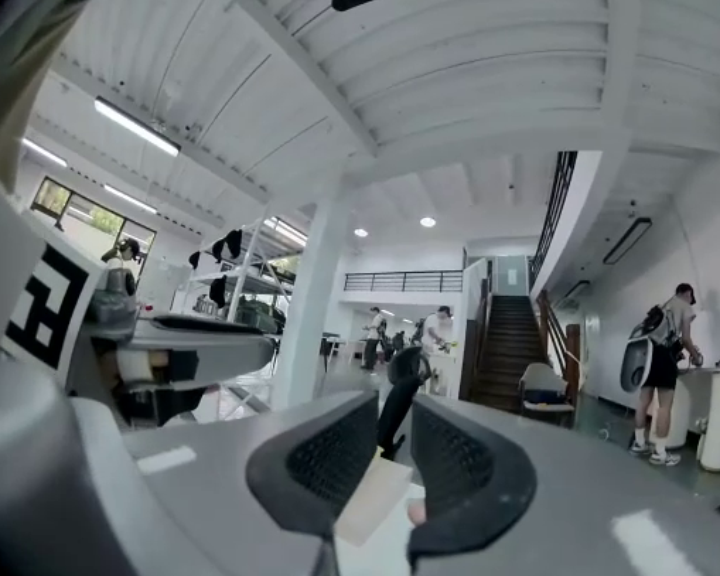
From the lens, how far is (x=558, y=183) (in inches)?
88.29

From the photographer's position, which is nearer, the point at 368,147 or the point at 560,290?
the point at 368,147

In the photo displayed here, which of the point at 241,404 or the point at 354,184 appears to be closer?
the point at 241,404

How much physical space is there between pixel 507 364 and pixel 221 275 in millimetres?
4176

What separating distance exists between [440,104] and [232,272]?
209.3 cm

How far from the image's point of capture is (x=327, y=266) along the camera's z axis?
1872mm

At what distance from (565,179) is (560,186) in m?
0.304

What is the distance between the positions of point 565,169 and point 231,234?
13.266 feet

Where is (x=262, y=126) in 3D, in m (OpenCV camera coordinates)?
(-1.054, -1.611, 1.831)

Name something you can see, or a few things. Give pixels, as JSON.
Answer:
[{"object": "hall", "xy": [664, 358]}]

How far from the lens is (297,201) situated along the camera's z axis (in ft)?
8.438

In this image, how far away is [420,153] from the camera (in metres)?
1.522

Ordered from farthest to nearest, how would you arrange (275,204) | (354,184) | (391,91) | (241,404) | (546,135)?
(275,204), (354,184), (241,404), (391,91), (546,135)

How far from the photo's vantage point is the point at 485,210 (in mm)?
5157

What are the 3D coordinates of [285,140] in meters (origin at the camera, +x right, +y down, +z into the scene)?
(-0.842, -1.532, 1.990)

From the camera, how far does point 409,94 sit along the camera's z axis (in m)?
1.256

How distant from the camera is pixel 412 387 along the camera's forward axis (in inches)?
32.41

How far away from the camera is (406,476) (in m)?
0.394
